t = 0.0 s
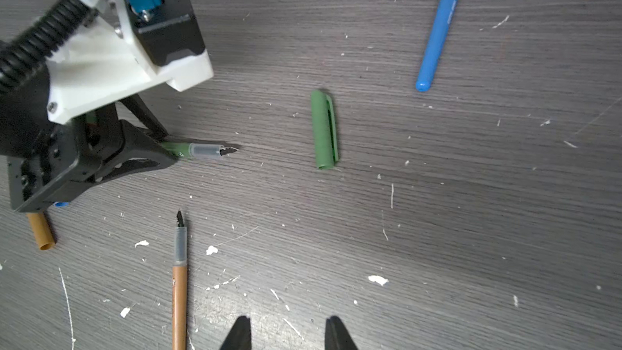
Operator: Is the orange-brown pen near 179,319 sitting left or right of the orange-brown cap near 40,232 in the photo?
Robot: right
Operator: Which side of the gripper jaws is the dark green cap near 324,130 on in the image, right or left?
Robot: right
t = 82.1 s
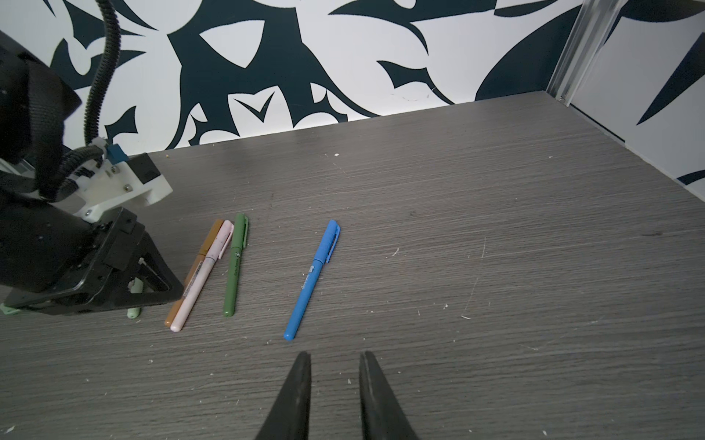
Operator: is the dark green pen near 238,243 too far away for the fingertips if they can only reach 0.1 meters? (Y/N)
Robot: Y
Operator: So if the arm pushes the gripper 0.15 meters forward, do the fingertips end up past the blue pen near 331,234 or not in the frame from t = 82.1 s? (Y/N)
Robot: N
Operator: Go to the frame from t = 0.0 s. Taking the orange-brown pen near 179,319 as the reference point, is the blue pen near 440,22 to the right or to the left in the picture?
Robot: right
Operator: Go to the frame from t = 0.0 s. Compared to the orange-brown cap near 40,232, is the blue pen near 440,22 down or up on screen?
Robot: up
